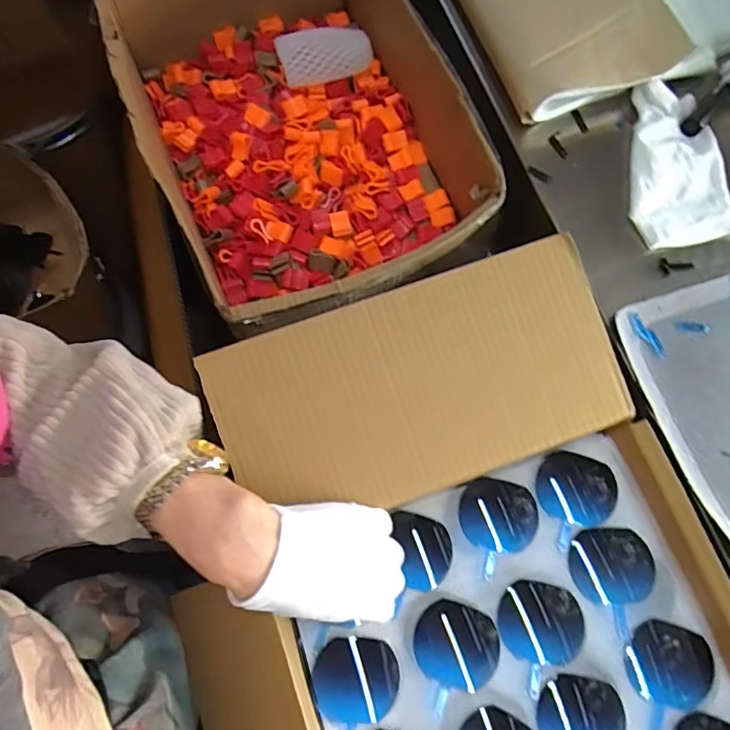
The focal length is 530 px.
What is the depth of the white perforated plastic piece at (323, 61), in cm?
60.2
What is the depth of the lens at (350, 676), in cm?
38.7
